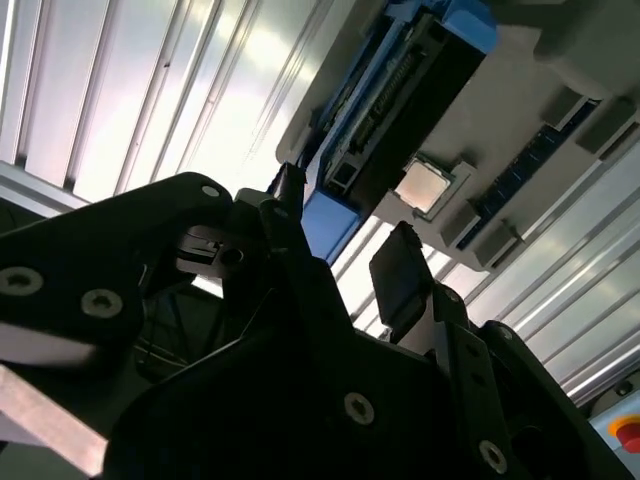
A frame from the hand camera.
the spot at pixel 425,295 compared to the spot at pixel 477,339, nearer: The spot at pixel 477,339
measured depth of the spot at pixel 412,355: 0.10 m
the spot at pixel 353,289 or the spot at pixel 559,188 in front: The spot at pixel 559,188
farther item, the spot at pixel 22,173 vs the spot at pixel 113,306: The spot at pixel 22,173
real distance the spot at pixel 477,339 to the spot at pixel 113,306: 0.08 m
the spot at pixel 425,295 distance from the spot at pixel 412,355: 0.03 m
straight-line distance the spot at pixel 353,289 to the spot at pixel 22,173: 0.30 m
